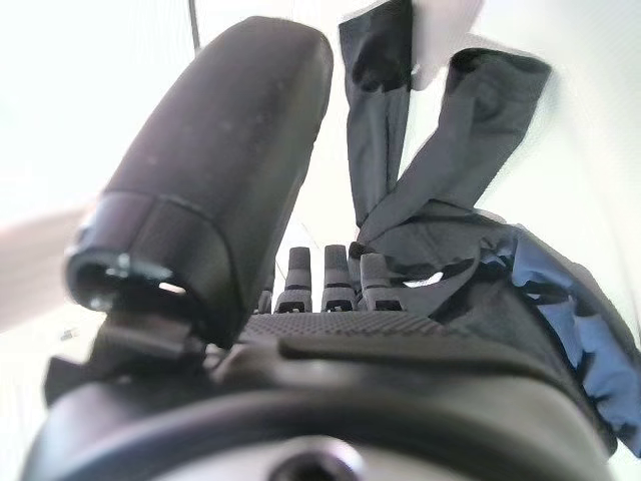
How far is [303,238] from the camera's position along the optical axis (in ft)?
2.451

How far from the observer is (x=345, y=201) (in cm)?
58.3

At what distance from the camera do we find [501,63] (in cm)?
26.0

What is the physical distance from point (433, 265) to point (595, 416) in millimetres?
199

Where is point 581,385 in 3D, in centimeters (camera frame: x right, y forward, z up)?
(26.6, 28.1, -13.6)

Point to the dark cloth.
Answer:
(472,251)

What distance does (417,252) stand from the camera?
1.284 ft

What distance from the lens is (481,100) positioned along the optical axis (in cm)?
28.4

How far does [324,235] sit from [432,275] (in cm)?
31.4

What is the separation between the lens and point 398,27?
1.131 ft

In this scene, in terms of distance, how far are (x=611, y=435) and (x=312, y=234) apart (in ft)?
1.773

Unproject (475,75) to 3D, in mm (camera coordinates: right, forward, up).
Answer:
(160, 274, 147)

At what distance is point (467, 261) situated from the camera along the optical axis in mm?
347

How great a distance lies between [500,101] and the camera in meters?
0.278
